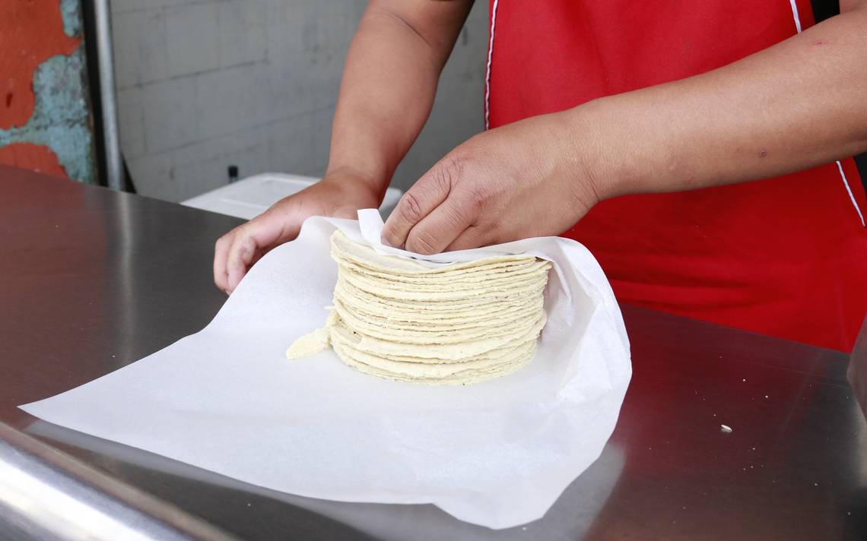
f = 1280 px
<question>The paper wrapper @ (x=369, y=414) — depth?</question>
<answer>approx. 81.2 centimeters</answer>
